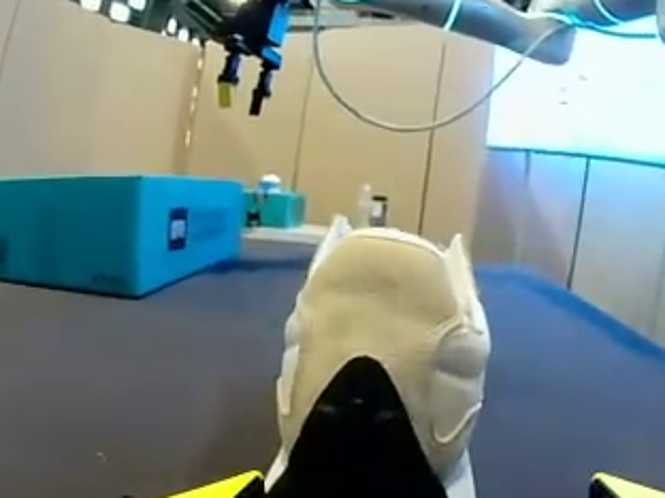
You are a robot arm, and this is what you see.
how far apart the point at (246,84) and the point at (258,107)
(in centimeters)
Straight line: 218.3 cm.
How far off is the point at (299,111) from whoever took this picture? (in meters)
Depth: 2.576 m.
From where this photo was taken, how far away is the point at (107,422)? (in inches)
9.0 in.
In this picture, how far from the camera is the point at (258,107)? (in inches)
Close to 28.5 in.
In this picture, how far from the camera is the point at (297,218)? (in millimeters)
Roughly 2229 mm.
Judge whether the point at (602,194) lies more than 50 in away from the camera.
Yes.
